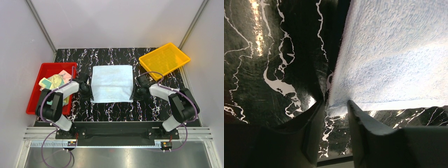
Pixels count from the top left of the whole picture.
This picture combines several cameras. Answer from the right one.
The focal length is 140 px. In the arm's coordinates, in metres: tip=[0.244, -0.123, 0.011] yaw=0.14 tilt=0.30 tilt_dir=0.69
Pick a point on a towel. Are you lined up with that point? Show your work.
Towel: pixel (392, 52)
Spot straight below the gripper: (334, 101)
Error right in the image ≈ 0.054 m
Error up in the image ≈ 0.054 m
Image right, in the arm's axes = (cos(yaw), sin(yaw)) = (cos(0.14), sin(0.14)) = (0.990, 0.140)
Image up, in the arm's axes = (-sin(yaw), cos(yaw)) = (-0.140, 0.990)
Move = error right * image right + error up * image up = 0.054 * (0.990, 0.140) + 0.054 * (-0.140, 0.990) = (0.046, 0.061) m
Target = tip + move = (0.244, -0.123) + (0.046, 0.061) = (0.290, -0.062) m
Distance to move = sqrt(0.046^2 + 0.061^2) = 0.076 m
Lined up (within 0.02 m)? 0.076 >= 0.02, so no
